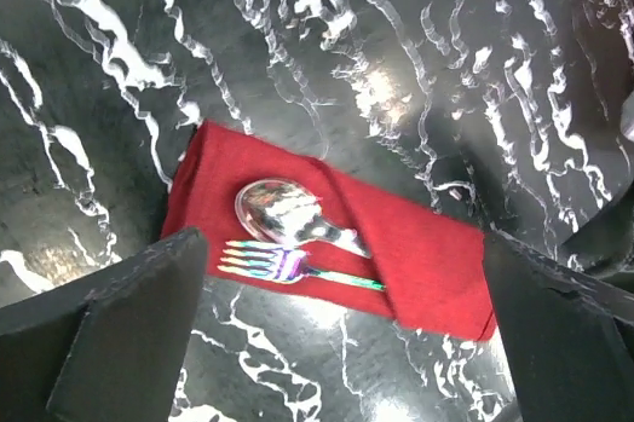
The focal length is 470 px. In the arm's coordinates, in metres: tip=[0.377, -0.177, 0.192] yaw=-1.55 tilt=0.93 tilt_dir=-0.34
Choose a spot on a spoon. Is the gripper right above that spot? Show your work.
Spoon: pixel (280, 209)
Spot straight below the gripper: (240, 203)
Offset right in the picture ≈ 0.026 m
Offset up in the picture ≈ -0.005 m
Picture right, in the arm's axes = (cos(yaw), sin(yaw)) = (cos(-1.55), sin(-1.55)) = (0.021, -1.000)
Picture up, in the arm's axes = (-sin(yaw), cos(yaw)) = (1.000, 0.021)
Move = offset right × picture right + offset up × picture up = 0.026 × (0.021, -1.000) + (-0.005) × (1.000, 0.021) = (-0.004, -0.026) m
Goal = tip + move = (0.377, -0.177) + (-0.004, -0.026) = (0.373, -0.203) m
Distance to move = √((-0.004)² + (-0.026)²) = 0.026 m
Lined up (within 0.02 m)? 0.026 ≥ 0.02, so no
